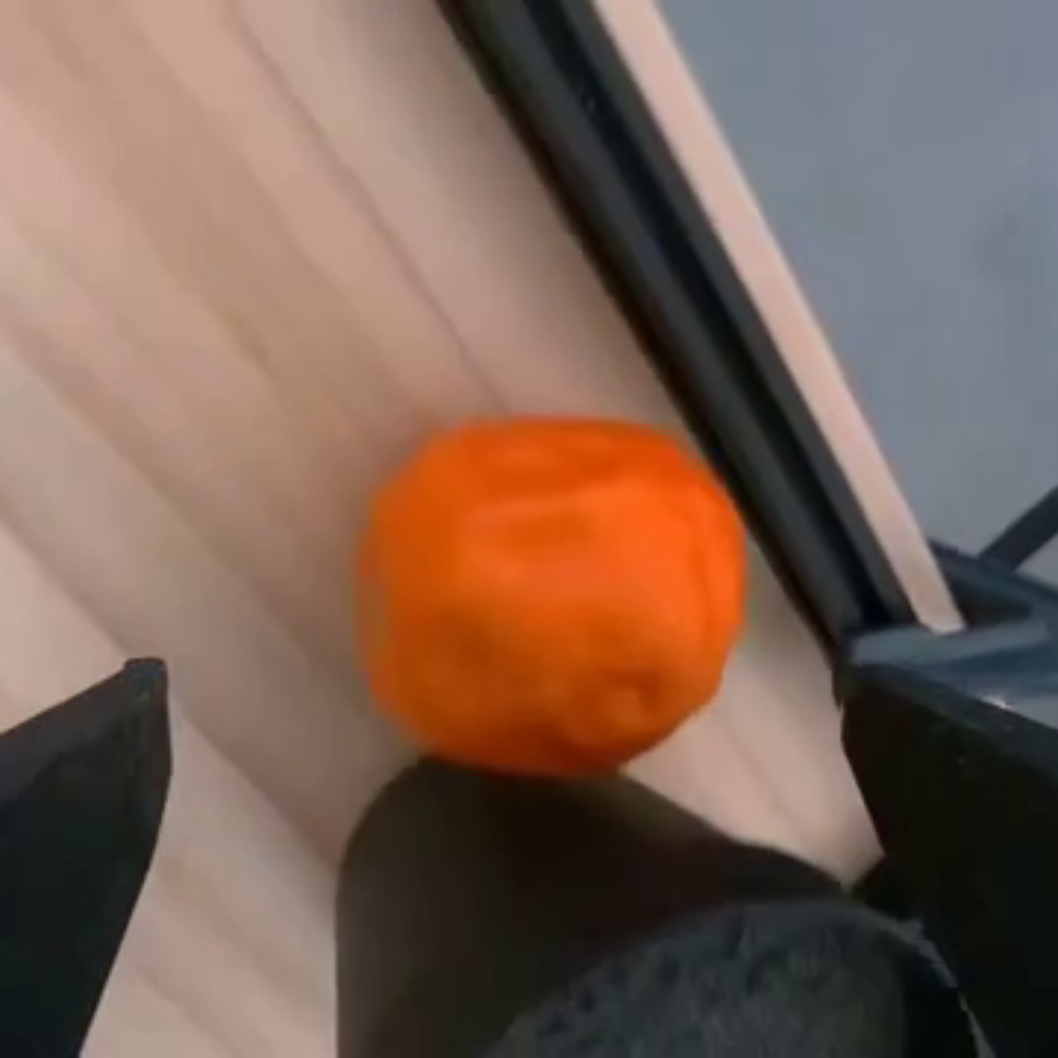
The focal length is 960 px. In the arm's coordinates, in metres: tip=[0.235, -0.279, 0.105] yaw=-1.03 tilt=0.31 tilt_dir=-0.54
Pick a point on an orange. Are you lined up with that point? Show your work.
Orange: at (553, 545)
Where the gripper would land: (391, 563)
Error right in the image ≈ 0.025 m
Error up in the image ≈ 0.006 m
Image right, in the arm's axes = (cos(yaw), sin(yaw)) = (cos(-1.03), sin(-1.03)) = (0.515, -0.857)
Image up, in the arm's axes = (-sin(yaw), cos(yaw)) = (0.857, 0.515)
Move = error right * image right + error up * image up = 0.025 * (0.515, -0.857) + 0.006 * (0.857, 0.515) = (0.018, -0.018) m
Target = tip + move = (0.235, -0.279) + (0.018, -0.018) = (0.253, -0.297) m
Distance to move = sqrt(0.018^2 + (-0.018)^2) = 0.025 m
Lined up (within 0.02 m)? 0.025 >= 0.02, so no
